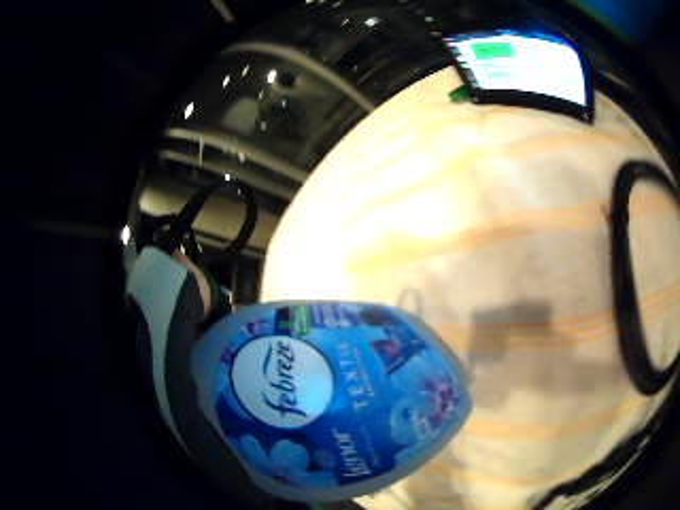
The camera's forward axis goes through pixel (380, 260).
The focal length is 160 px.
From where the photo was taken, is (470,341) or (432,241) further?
(432,241)

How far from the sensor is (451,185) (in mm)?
120

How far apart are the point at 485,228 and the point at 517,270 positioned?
1.39 inches

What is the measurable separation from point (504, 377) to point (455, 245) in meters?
0.09

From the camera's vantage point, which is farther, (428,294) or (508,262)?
(428,294)

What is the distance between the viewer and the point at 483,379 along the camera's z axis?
2.84 inches

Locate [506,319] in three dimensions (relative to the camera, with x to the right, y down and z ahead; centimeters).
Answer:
(7.4, 3.5, 7.4)

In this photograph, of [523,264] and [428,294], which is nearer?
[523,264]

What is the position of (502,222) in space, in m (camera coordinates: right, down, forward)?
(0.080, -0.026, 0.088)

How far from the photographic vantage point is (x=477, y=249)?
3.82 inches

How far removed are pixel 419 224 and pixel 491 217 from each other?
0.193ft

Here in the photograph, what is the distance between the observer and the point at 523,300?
7.0cm

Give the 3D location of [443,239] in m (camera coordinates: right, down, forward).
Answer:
(0.047, -0.016, 0.116)

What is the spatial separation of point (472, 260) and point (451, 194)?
58mm

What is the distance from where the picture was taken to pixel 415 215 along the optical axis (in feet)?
0.46

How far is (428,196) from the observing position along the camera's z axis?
13.4cm

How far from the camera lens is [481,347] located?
0.08m

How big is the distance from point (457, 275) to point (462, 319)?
3.0 centimetres

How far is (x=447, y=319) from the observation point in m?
0.10

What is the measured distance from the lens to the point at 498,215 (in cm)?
9.0
